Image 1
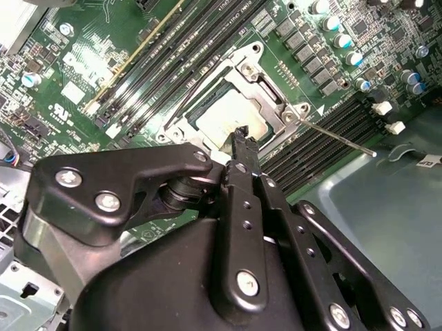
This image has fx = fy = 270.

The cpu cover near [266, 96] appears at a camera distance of 19.2 centimetres.
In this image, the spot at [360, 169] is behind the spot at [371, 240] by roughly 5.1 centimetres.
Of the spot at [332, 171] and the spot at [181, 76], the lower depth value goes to the spot at [181, 76].
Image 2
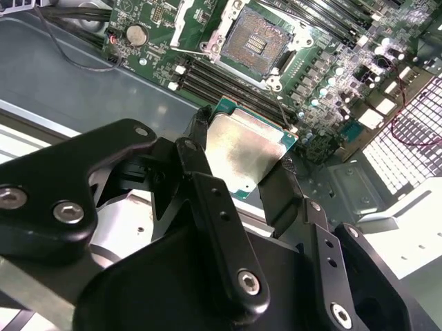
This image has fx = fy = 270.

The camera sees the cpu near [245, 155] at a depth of 14.7 centimetres.
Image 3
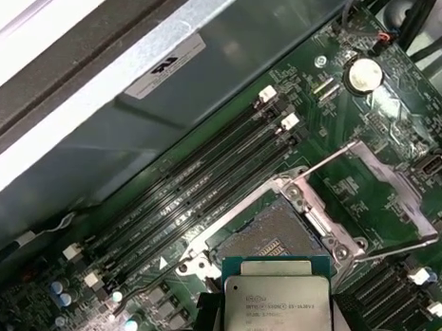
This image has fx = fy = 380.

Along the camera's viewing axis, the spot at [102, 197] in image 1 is 6.9 centimetres out.
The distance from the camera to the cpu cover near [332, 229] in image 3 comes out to 21.9 centimetres.
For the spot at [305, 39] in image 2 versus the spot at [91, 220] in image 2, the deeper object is the spot at [305, 39] in image 2.
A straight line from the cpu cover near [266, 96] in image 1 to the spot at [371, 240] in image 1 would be 11.5 centimetres long.
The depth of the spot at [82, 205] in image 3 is 23.1 centimetres.
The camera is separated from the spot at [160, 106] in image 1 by 19.7 centimetres.
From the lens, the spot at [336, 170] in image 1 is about 22.7 centimetres away.
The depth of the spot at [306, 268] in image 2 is 8.5 centimetres.
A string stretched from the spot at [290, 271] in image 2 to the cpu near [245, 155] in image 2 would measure 7.4 centimetres.
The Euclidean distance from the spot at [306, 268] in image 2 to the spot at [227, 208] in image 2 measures 3.1 centimetres.
